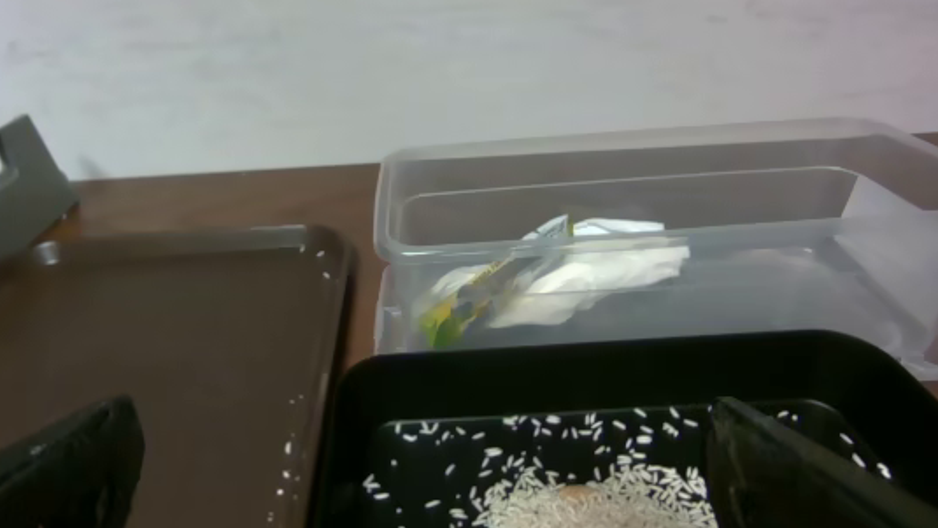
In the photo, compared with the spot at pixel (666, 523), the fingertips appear higher.
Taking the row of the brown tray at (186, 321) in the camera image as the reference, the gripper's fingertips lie below it.
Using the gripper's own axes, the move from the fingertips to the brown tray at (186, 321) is 15.9cm left, 14.5cm down and 26.1cm forward.
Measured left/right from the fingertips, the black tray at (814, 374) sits 20.2cm right.
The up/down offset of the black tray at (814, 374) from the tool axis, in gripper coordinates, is 11.1cm down.
